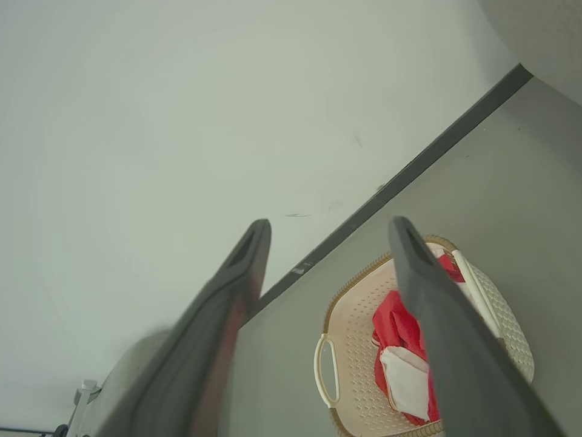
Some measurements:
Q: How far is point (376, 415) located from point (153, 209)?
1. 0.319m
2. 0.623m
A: 2. 0.623m
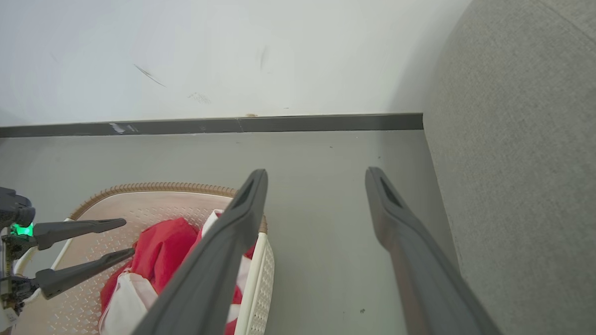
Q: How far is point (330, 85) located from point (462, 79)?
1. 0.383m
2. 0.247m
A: 2. 0.247m
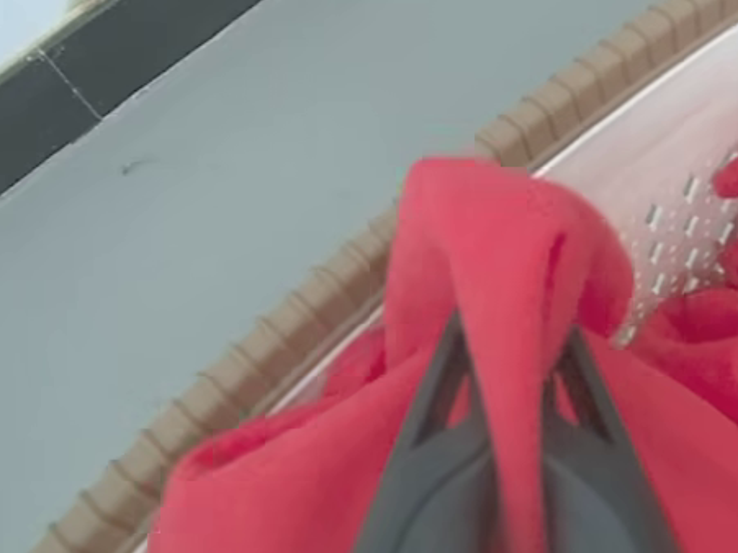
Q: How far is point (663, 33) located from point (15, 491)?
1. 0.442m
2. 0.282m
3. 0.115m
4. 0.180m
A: 2. 0.282m
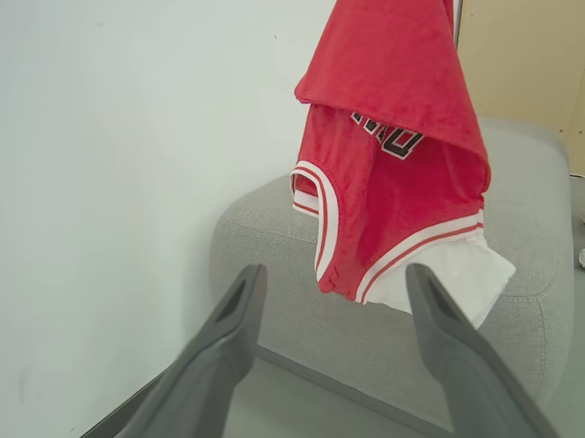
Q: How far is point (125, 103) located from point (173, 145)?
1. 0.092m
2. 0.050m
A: 1. 0.092m
